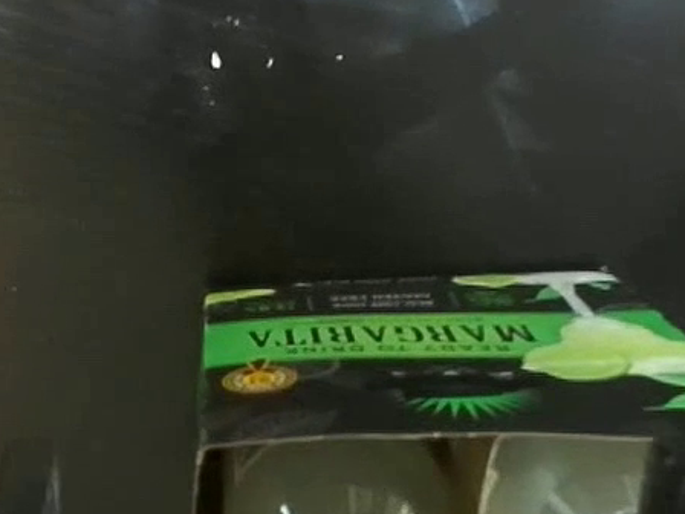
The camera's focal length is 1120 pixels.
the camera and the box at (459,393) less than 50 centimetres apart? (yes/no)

Yes.

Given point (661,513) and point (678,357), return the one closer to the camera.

Point (661,513).

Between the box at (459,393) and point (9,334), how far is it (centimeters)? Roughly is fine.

About 14 centimetres.

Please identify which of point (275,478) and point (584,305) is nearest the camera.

Point (275,478).

